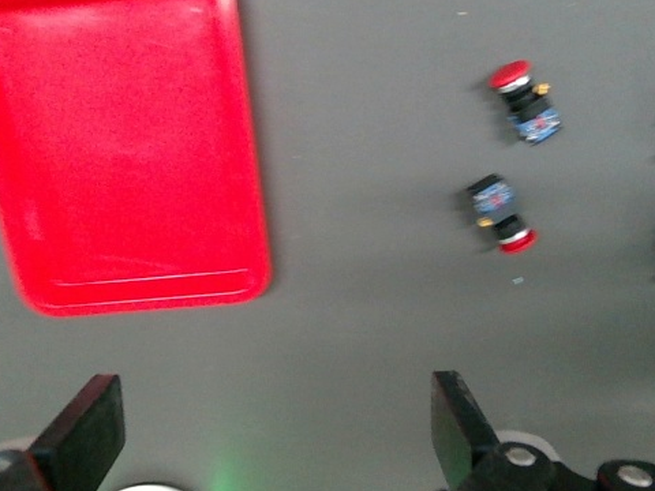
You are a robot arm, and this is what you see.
Which way should the gripper move sideways to bump into the red-capped button at <513, 71>, right or left, from the camera's view?
Answer: Right.
Which half of the picture would contain the red-capped button at <513, 71>, left or right, after a flip that keeps the left and right edges where they are?
Answer: Right.
If the robot turns its camera a little to the left, does the red tray at <100, 79> move toward the middle of the view?
Answer: Yes.
